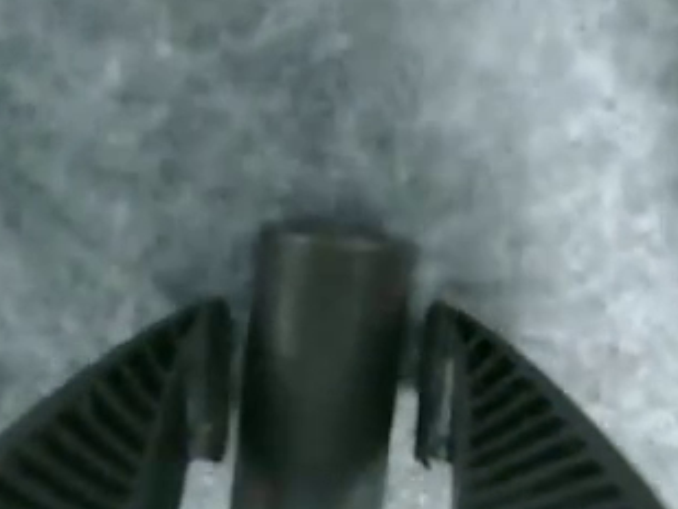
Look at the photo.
The depth of the sleeve near [325, 435] is 11.0 cm.
The camera is separated from the surface at [630, 382] by 12.5 cm.
The distance between the lens and the surface at [409, 336] is 12.4 cm.
Measured point to point, the surface at [409, 336] and the sleeve near [325, 435] are 2.0 cm apart.
The depth of the surface at [347, 396] is 11.0 cm.
